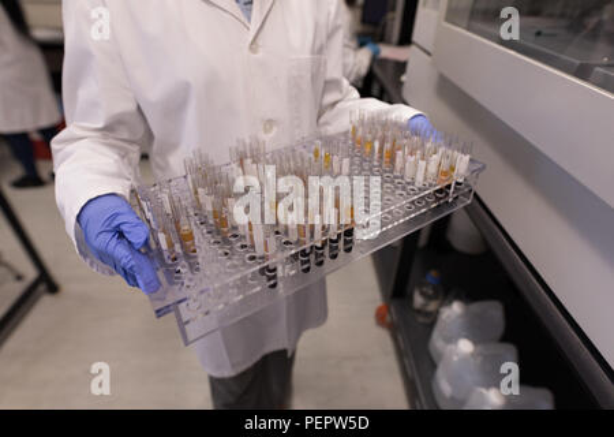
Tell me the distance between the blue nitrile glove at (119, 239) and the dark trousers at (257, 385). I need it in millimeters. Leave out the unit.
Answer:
580
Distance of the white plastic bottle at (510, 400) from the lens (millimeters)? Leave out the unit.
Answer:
896
